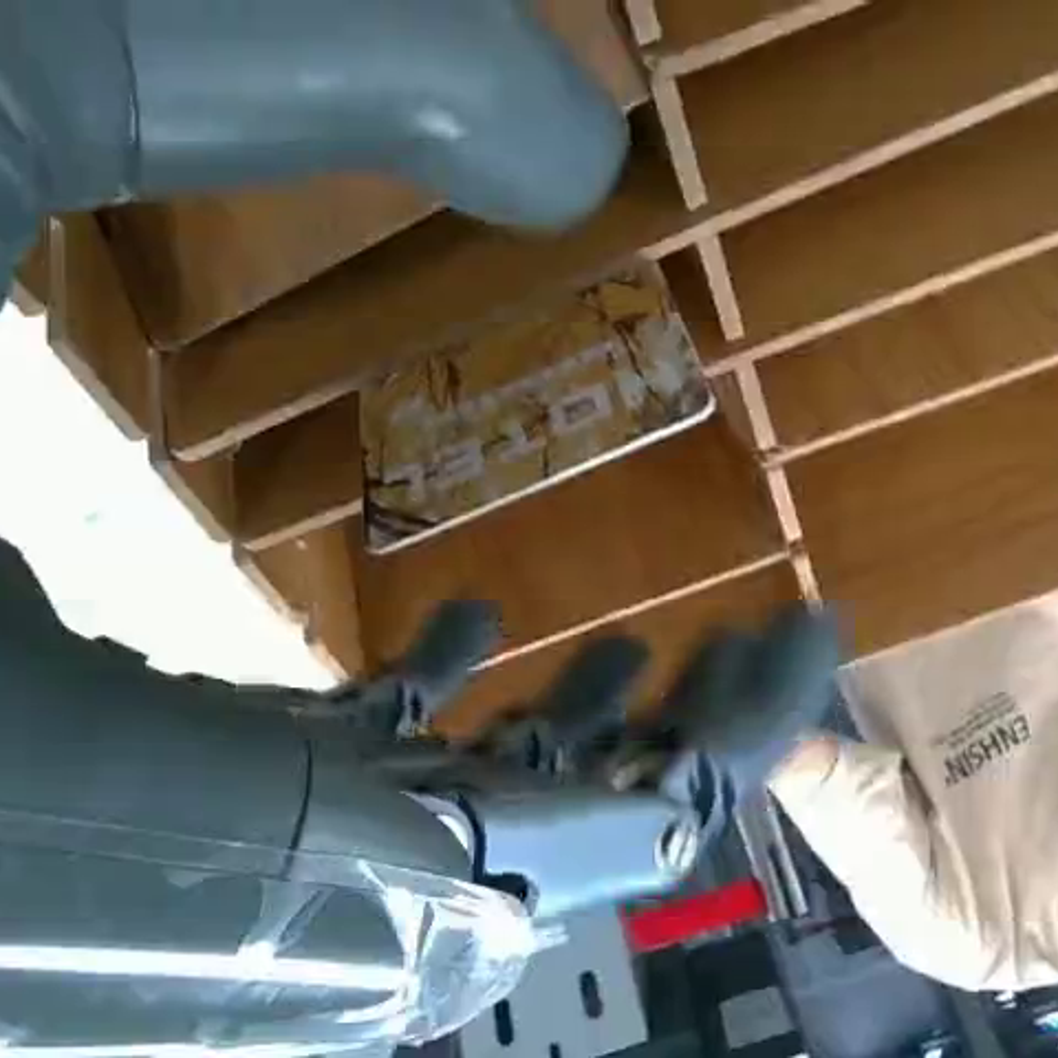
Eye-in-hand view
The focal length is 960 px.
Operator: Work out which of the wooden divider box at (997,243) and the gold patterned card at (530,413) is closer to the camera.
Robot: In the comparison between the wooden divider box at (997,243) and the gold patterned card at (530,413), the closer to the camera is the gold patterned card.
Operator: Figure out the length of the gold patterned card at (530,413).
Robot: End to end, the gold patterned card at (530,413) spans about 54 millimeters.
